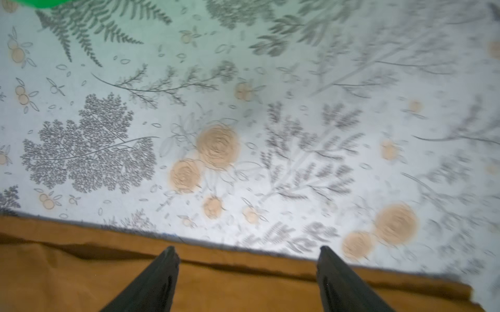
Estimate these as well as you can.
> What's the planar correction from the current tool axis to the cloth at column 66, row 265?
0.179 meters to the left; 0.079 meters down
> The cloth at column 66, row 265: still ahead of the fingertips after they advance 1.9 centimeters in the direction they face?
Yes
